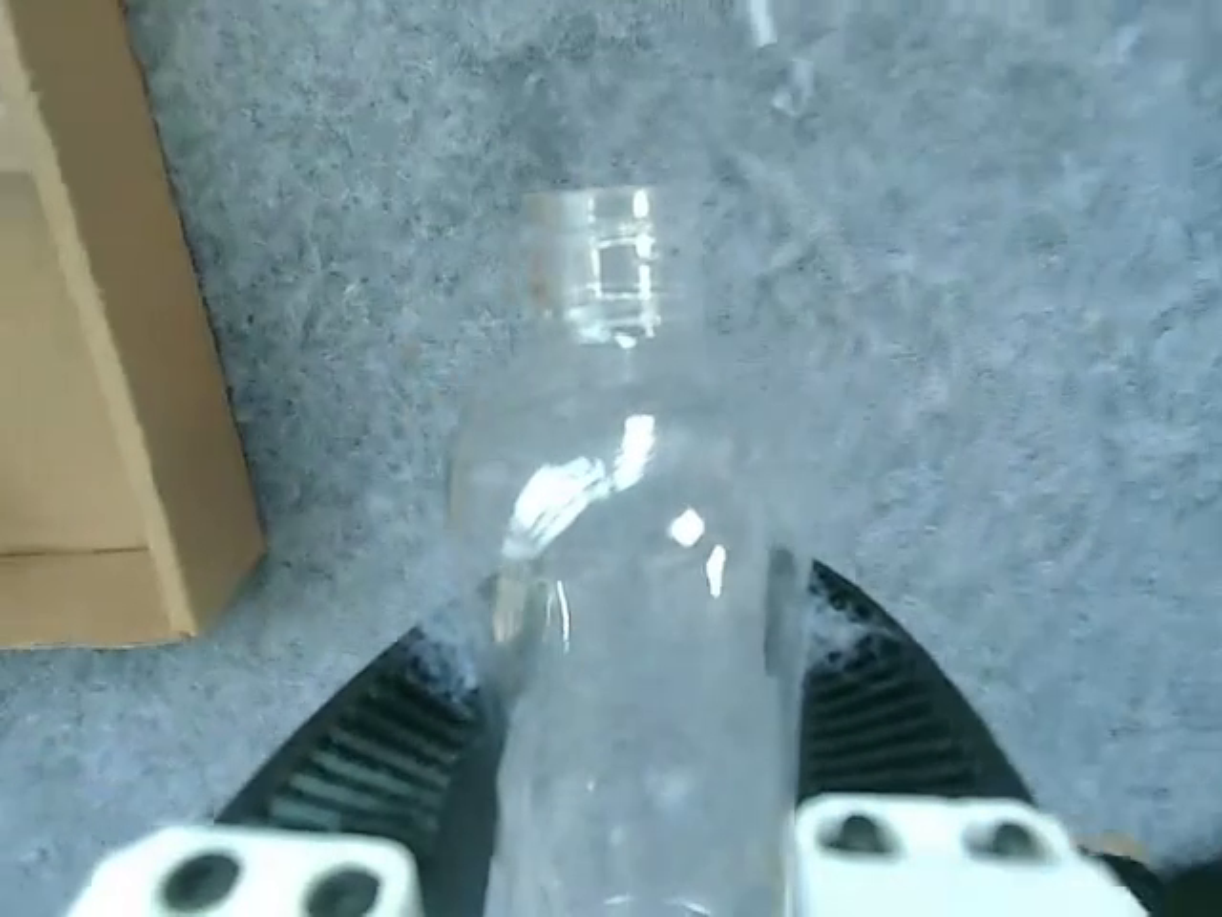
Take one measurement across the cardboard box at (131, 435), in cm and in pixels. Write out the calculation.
Actual span: about 12.9 cm
Edge pixels: (131, 58), (131, 642)
Span in the image = 642 - 58 = 584 px
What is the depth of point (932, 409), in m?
0.205
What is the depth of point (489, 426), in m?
0.211
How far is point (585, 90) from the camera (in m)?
0.185
